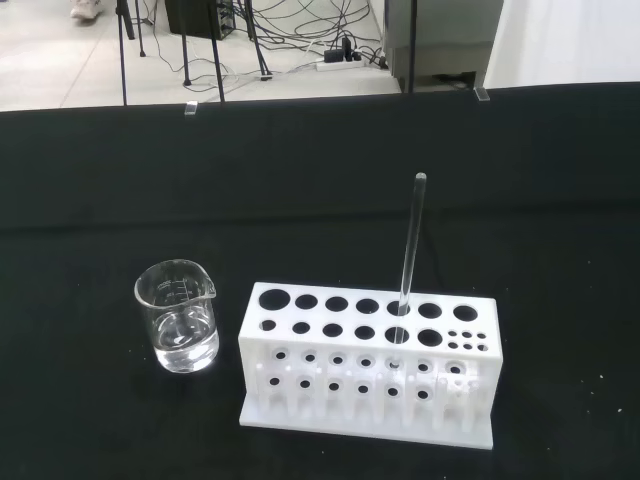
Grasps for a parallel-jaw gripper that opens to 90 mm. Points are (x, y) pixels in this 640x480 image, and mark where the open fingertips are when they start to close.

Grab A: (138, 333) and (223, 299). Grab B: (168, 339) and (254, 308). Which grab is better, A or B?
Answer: A

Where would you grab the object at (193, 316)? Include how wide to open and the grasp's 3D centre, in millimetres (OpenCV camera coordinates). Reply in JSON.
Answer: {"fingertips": [[130, 316], [223, 291]], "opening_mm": 90, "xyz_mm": [-141, 61, 595]}

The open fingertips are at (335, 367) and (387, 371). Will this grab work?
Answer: No

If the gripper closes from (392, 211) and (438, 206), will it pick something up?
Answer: Yes

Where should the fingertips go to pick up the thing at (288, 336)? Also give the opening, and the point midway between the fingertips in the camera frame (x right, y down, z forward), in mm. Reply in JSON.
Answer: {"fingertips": [[392, 217], [410, 192]], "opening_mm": 35, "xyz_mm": [59, -27, 457]}

